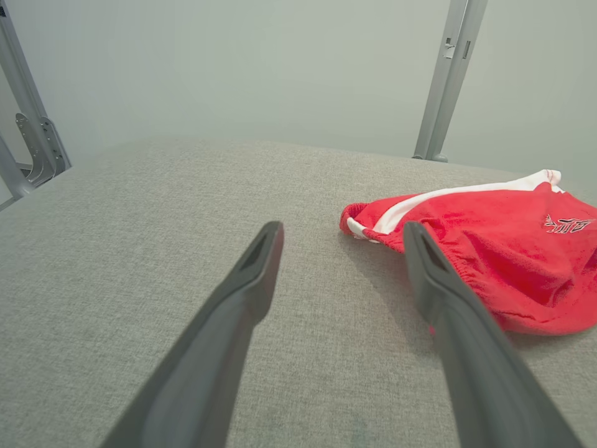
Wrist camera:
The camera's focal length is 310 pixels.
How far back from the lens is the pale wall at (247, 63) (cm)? roughly 68.8cm
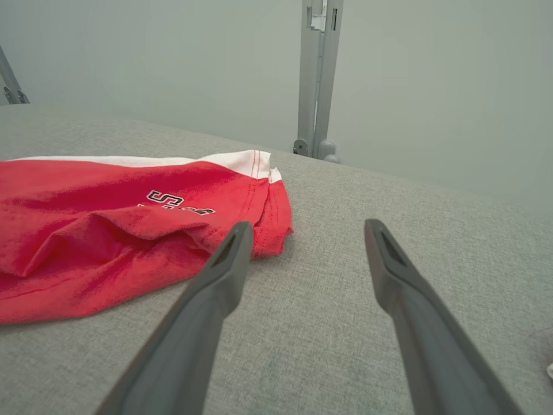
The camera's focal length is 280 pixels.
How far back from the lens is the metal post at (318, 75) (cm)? roughly 59.7cm
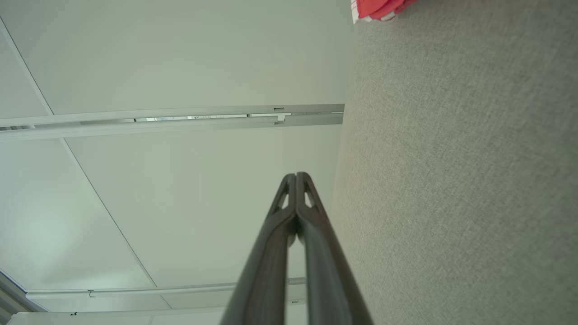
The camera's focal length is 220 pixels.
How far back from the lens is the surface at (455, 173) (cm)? roughly 15.8cm
